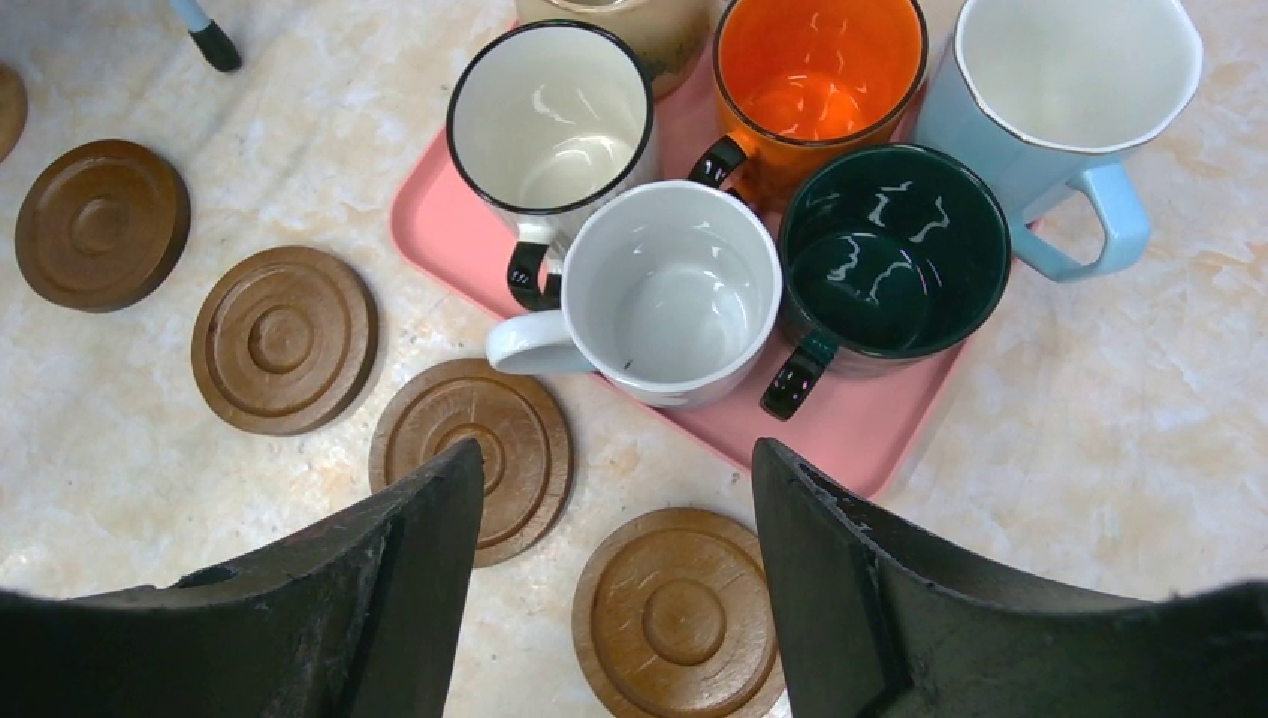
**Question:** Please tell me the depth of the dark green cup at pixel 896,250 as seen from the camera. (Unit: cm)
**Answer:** Somewhere near 32.4 cm.

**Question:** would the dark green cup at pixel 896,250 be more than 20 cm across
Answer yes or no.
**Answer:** no

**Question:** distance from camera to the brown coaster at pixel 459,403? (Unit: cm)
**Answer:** Close to 34.6 cm.

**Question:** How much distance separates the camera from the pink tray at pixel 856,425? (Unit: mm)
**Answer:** The depth is 325 mm.

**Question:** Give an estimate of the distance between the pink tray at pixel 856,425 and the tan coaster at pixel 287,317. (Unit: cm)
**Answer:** It comes to 31.8 cm.

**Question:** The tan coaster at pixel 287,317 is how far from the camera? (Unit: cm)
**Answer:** That's 36.7 cm.

